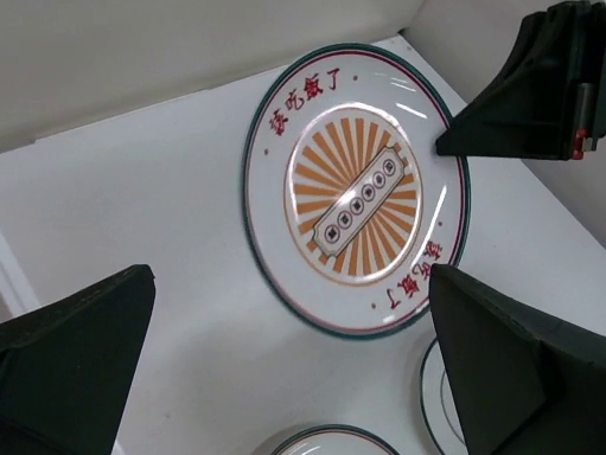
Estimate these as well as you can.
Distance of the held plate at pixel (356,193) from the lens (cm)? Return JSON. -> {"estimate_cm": 29.2}
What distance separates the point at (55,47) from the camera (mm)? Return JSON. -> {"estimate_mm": 445}
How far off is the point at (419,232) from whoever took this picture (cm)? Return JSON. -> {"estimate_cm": 31.6}
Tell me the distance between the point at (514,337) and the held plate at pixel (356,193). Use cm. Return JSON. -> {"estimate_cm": 20.6}
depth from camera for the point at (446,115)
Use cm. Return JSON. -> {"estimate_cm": 32.0}
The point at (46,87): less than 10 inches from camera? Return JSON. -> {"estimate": false}
